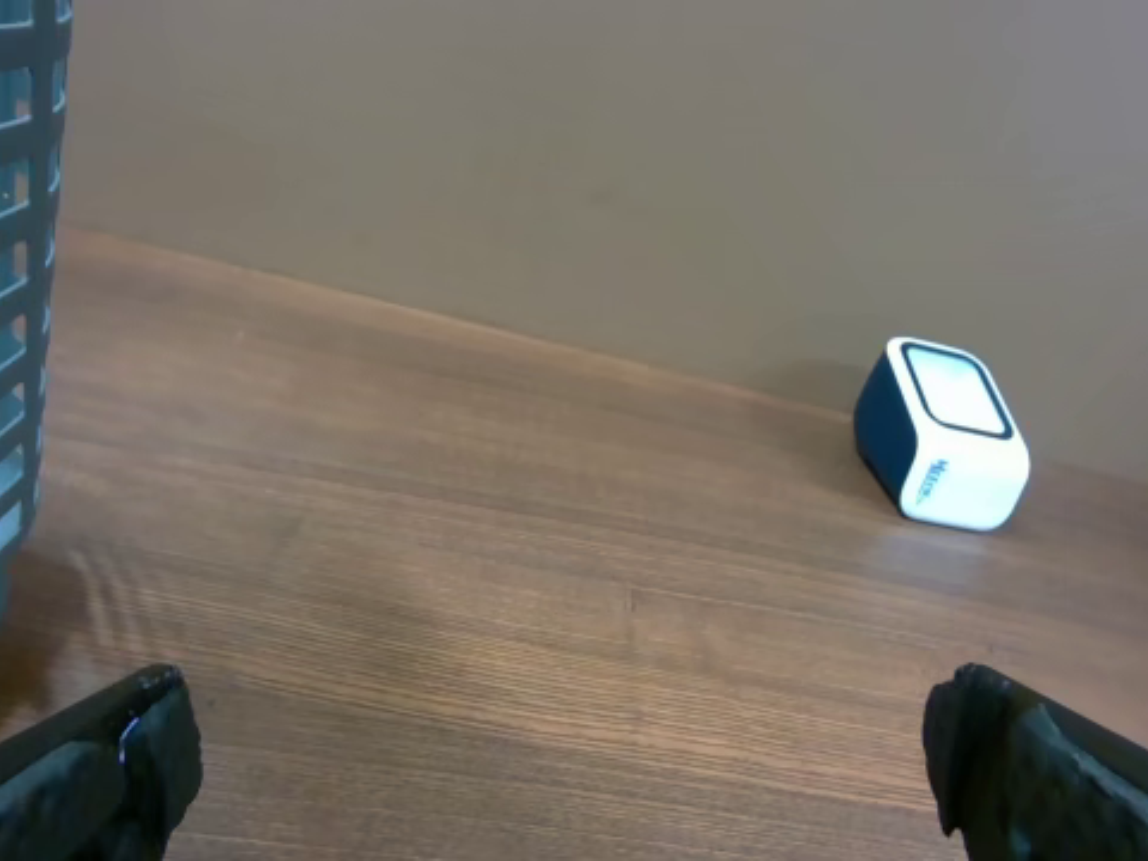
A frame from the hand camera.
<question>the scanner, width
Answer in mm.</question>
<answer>I'd put it at 122mm.</answer>
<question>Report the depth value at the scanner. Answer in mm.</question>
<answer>I'd estimate 515mm.</answer>
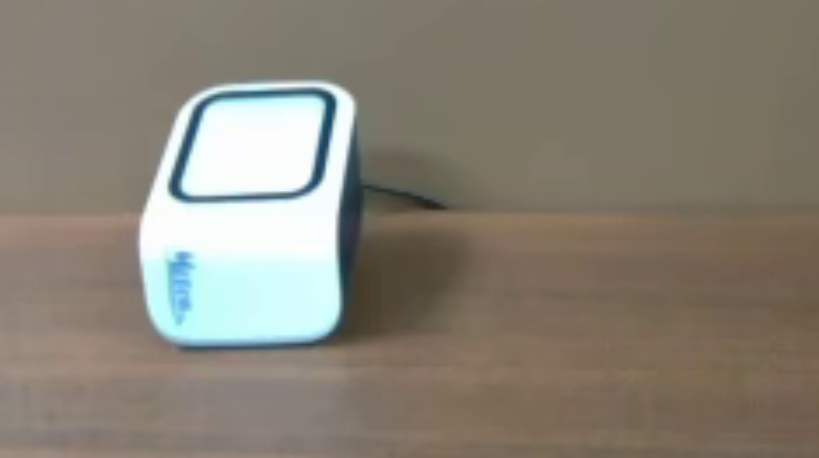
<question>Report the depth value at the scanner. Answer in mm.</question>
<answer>I'd estimate 506mm.</answer>
